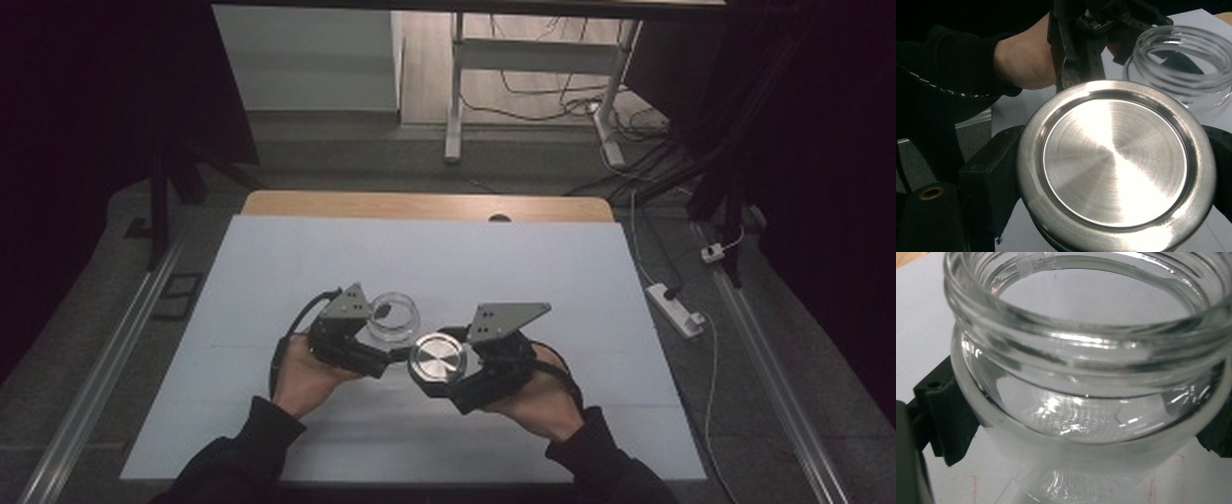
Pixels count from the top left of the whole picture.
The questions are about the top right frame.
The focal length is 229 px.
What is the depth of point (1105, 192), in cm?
6.9
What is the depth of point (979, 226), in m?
0.064
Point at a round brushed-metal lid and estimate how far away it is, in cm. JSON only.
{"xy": [1114, 160], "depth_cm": 7.4}
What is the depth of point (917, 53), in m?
0.243
